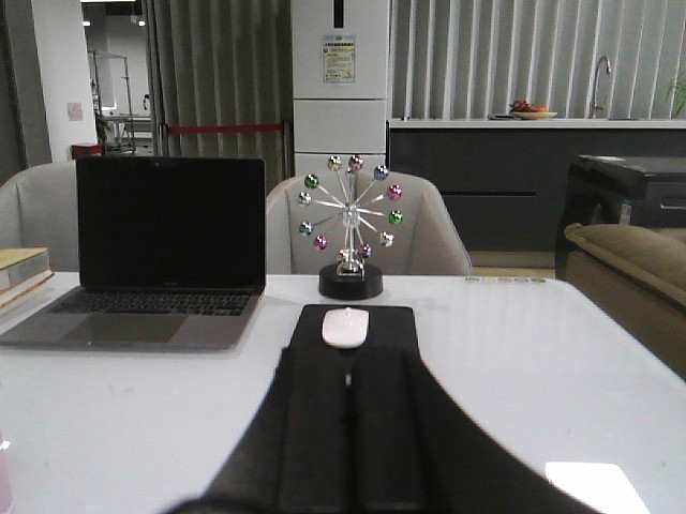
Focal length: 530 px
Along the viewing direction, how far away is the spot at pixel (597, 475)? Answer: 43.4 cm.
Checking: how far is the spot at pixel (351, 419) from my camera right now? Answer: 9.2 cm.
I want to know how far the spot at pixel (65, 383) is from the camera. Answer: 57.5 cm.
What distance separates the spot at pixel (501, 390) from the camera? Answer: 56.0 cm.
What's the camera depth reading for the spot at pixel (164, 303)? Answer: 76.8 cm.
